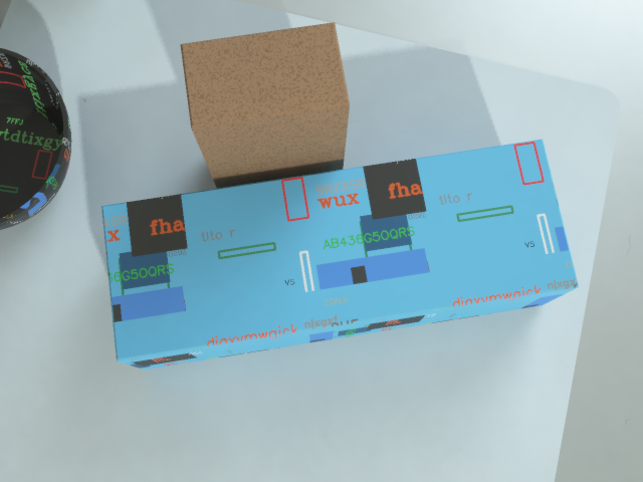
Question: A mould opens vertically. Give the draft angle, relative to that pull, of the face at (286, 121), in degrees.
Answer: 0

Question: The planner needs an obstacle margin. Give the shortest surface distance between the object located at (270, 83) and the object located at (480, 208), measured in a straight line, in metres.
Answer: 0.006

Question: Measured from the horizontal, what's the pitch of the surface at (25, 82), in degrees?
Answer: 71

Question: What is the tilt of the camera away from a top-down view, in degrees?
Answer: 14

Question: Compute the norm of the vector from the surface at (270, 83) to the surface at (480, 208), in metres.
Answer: 0.114

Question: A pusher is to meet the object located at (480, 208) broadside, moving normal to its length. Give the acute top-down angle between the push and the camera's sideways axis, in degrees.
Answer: 79

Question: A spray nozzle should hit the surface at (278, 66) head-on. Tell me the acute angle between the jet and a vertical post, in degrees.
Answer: 0

